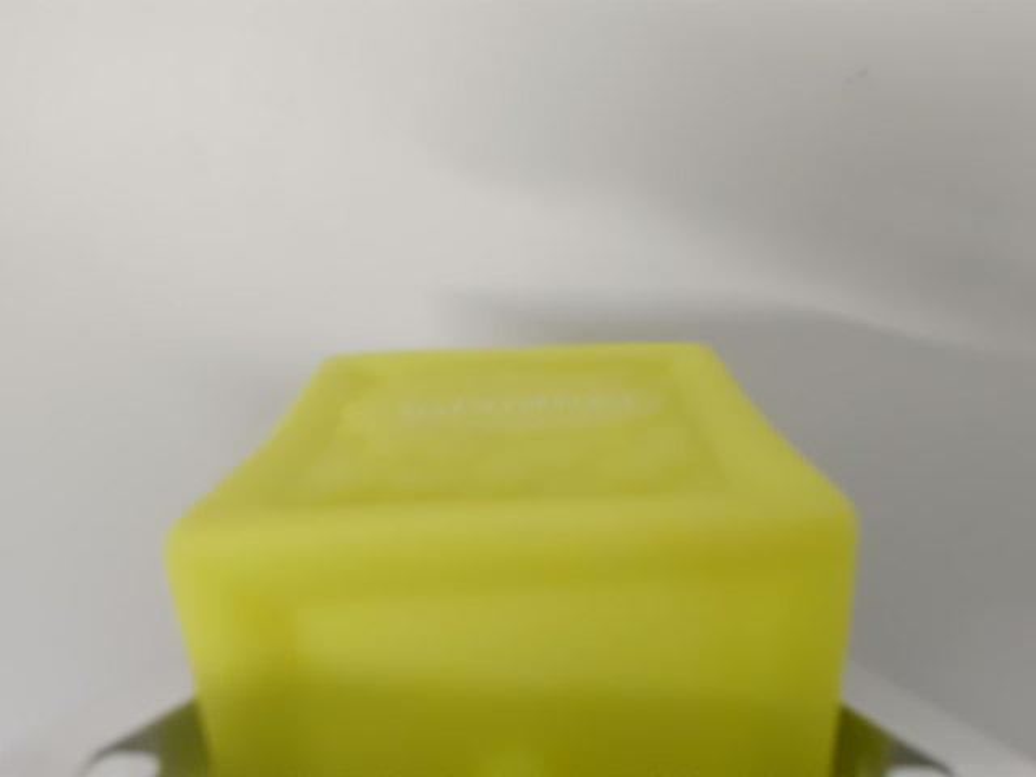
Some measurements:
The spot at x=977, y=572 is 0 mm above the table.
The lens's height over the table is 157 mm.
